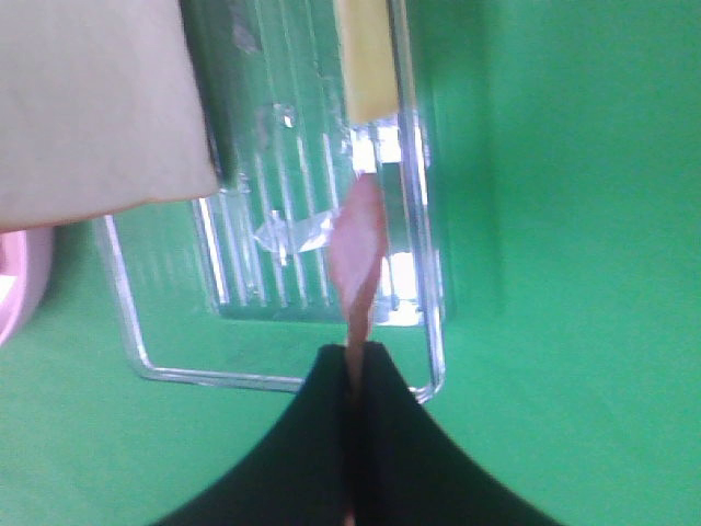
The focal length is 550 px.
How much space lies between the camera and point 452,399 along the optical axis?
0.246 metres

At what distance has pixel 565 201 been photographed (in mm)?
206

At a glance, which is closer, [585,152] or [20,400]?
[585,152]

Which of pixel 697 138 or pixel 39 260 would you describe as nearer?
pixel 697 138

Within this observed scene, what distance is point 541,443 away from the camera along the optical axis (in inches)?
9.34

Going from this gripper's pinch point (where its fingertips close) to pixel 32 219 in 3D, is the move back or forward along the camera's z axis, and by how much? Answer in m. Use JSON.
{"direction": "forward", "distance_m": 0.046}

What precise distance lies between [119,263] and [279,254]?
0.099 meters

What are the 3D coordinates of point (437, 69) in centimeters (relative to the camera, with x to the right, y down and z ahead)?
(3.3, -6.6, 20.8)

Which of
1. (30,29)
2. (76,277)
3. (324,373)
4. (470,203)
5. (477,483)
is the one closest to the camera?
(477,483)

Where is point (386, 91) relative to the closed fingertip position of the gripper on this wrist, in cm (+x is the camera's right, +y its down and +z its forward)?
(1.0, -7.4, 3.2)

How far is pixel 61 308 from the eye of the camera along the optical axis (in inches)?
12.59

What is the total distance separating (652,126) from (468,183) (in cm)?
6.5

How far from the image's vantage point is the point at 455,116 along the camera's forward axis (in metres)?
0.210

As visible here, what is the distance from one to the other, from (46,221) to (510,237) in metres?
0.164

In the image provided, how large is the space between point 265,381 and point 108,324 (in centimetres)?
13.2

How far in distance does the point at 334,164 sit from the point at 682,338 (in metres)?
0.150

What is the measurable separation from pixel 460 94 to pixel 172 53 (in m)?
0.113

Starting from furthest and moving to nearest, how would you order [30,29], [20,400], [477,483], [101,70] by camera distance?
[20,400] → [101,70] → [30,29] → [477,483]

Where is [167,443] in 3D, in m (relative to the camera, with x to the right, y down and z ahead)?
(-0.106, 0.115, 0.320)

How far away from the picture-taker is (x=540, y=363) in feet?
0.745

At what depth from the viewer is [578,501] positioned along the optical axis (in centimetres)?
23.8

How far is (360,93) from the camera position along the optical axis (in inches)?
5.48

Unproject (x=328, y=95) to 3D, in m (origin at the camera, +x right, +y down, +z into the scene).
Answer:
(-0.009, -0.061, 0.226)

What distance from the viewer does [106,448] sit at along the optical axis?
340 mm

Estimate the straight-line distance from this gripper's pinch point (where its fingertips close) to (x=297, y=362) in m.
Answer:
0.156

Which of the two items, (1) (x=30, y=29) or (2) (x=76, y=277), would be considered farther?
(2) (x=76, y=277)

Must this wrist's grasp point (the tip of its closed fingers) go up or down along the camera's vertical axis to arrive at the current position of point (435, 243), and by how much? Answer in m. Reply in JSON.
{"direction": "up", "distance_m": 0.031}
